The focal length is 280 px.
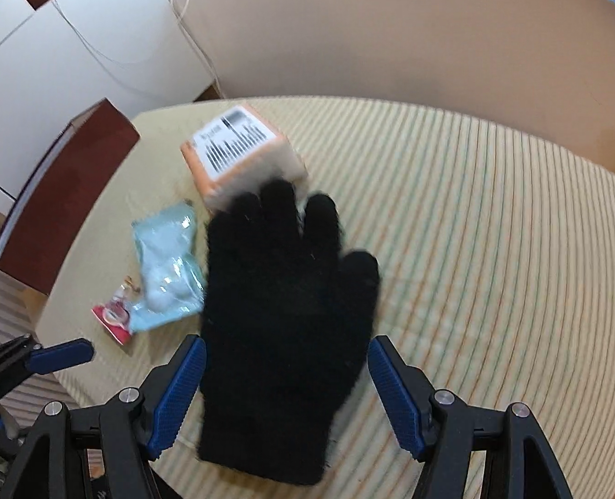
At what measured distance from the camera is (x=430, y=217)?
7.28 inches

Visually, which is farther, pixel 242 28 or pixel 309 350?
pixel 242 28

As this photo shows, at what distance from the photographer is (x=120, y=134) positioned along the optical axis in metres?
0.35

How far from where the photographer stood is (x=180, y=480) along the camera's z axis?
13.7 cm

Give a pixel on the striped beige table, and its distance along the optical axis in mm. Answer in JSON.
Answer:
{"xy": [490, 245], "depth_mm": 162}

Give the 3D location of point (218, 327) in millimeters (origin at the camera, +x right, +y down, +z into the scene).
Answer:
(-54, 48, 163)

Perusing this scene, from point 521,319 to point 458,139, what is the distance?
0.16m

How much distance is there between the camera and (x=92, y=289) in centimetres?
25.2

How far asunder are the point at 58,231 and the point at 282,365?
14.91 inches

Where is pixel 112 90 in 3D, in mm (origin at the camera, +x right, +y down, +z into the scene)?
(-430, -373, 451)

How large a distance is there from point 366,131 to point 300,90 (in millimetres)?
488

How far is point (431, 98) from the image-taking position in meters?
0.49

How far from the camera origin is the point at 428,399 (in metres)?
0.07

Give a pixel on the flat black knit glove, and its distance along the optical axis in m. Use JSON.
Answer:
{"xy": [284, 313], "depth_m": 0.155}

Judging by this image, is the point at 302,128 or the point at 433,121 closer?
the point at 433,121

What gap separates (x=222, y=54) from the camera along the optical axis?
0.59 meters

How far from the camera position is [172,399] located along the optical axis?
2.76 inches

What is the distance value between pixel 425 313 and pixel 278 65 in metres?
0.66

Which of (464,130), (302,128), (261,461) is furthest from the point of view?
(302,128)
